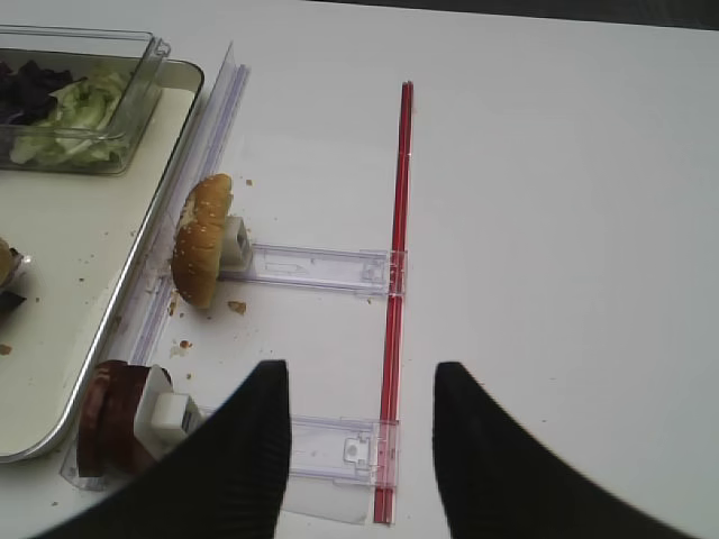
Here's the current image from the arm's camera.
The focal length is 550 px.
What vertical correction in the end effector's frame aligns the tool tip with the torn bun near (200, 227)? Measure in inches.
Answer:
1.3 inches down
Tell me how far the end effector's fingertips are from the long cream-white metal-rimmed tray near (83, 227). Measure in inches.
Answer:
14.7 inches
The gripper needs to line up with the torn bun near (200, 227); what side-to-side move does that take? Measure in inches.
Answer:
3.8 inches left
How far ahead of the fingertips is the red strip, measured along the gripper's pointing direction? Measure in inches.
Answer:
8.1 inches
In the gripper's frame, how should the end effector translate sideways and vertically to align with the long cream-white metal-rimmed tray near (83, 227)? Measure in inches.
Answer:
8.3 inches left / 2.5 inches down
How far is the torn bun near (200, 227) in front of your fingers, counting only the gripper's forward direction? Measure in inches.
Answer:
8.5 inches
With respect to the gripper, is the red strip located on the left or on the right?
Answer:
right
